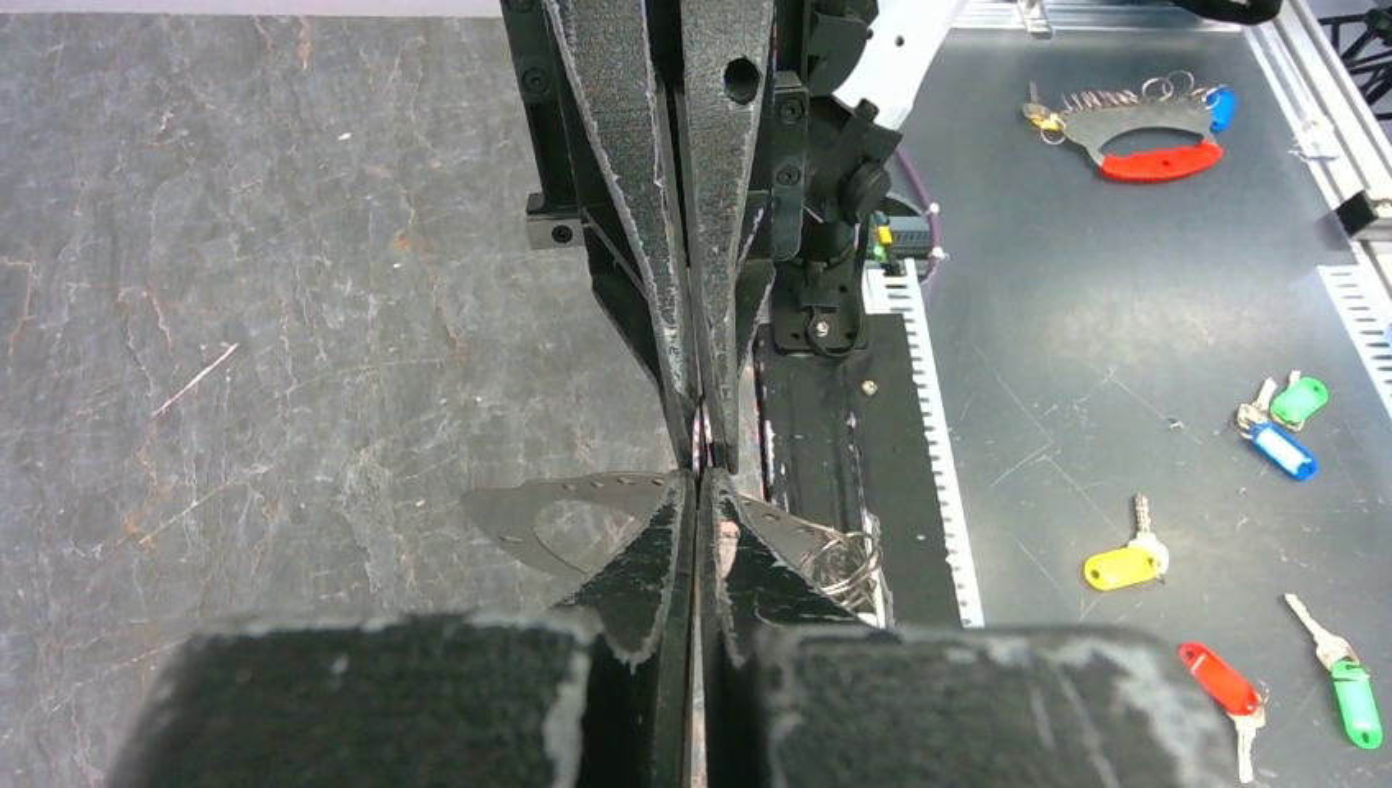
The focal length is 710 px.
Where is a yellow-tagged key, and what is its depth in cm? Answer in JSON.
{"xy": [1123, 567], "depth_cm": 45.5}
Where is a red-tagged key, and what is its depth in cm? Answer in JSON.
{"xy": [1230, 688], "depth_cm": 42.6}
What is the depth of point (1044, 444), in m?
0.495
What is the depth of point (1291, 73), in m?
0.669
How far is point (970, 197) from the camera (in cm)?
58.7
